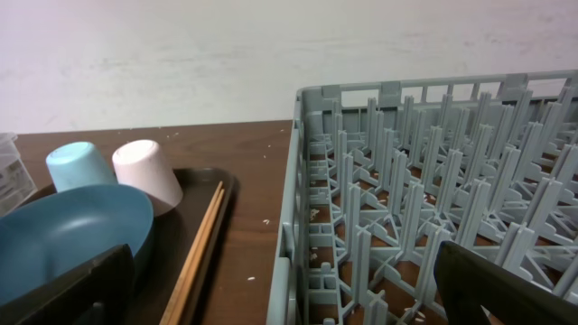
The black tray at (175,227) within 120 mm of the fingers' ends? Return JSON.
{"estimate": false}

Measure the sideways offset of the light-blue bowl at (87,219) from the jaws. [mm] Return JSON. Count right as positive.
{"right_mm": -248}

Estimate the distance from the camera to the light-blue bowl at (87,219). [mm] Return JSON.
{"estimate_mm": 360}

